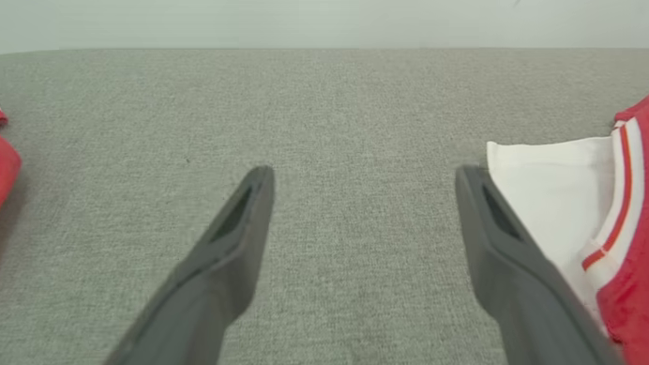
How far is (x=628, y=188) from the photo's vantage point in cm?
20.9

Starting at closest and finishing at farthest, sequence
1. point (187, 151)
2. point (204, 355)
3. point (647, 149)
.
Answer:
point (204, 355), point (647, 149), point (187, 151)

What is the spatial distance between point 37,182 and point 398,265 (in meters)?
0.19

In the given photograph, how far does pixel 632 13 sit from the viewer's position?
55.6cm

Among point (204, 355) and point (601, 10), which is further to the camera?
point (601, 10)

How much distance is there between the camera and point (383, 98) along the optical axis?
0.31 metres

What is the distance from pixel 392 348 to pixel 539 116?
194 mm

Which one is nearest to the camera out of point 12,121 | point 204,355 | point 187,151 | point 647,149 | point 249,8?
point 204,355

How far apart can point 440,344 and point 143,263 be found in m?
0.13

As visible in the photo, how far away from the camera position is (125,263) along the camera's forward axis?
0.21 meters

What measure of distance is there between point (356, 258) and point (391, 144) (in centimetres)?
8.6

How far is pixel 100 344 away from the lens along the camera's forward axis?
0.18 meters

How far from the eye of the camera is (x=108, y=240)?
0.706ft

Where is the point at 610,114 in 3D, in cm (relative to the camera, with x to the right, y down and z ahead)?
(19.3, -4.5, 29.5)

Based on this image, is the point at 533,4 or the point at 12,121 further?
the point at 533,4

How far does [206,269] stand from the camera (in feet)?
0.26

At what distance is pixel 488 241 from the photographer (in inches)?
3.19

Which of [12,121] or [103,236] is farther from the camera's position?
[12,121]

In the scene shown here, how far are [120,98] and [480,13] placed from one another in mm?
436

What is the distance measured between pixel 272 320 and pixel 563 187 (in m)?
0.16

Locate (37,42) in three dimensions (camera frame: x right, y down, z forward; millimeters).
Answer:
(-340, -165, 544)

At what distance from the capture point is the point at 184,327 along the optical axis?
2.79 inches

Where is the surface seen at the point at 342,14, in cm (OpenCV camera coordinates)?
(2.1, -20.5, 54.2)
